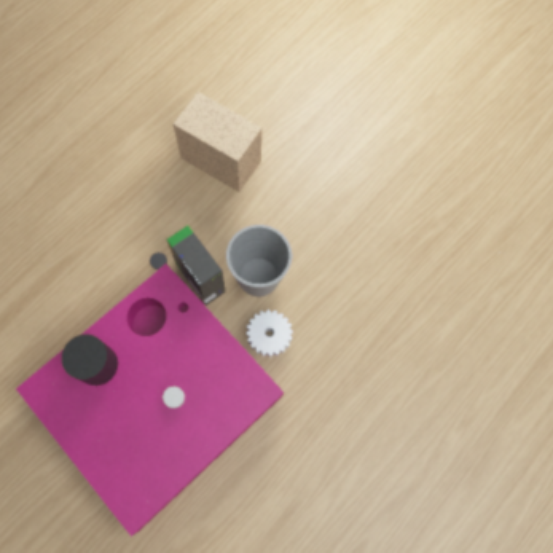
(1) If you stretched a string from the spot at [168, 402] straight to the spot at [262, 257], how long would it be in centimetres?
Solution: approx. 19.9 cm
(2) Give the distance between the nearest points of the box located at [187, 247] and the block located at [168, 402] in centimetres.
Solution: approx. 0.6 cm
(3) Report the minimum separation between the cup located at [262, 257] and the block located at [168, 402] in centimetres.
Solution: approx. 4.3 cm
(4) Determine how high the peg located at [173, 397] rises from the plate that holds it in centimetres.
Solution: approx. 0.9 cm
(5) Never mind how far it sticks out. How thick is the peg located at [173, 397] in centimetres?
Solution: approx. 2.0 cm
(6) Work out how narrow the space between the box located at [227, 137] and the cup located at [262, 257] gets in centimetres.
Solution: approx. 7.5 cm
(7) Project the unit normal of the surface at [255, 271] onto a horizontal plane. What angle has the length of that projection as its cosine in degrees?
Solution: approx. 90°
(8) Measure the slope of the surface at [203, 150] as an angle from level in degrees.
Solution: approx. 89°
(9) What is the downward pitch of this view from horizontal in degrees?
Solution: approx. 73°
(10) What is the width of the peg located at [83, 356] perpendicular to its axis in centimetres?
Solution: approx. 4.3 cm
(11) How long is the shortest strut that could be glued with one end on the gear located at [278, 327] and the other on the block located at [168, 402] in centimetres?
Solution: approx. 1.0 cm
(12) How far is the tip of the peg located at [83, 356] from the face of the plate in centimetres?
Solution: approx. 5.3 cm
